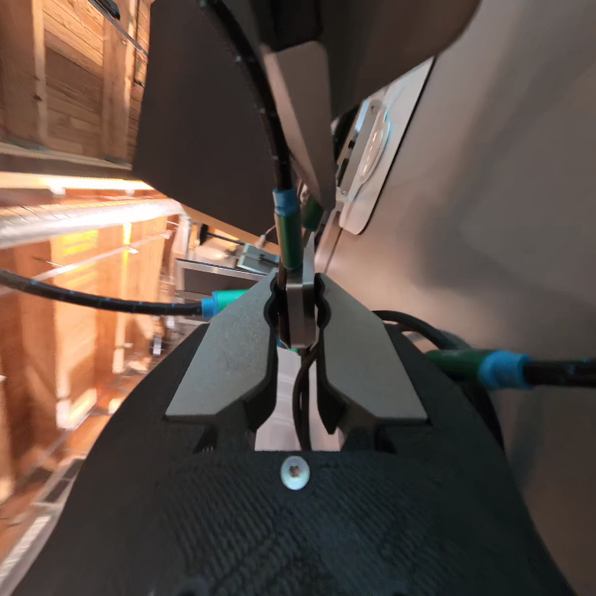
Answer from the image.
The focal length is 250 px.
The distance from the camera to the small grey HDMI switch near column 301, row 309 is 11.5 centimetres.
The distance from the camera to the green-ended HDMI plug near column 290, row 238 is 10.5 centimetres.
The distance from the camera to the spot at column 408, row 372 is 7.6 centimetres.
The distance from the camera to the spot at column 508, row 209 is 13.2 centimetres.
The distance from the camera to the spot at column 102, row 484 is 5.1 centimetres.
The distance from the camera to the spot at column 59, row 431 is 370.6 centimetres.
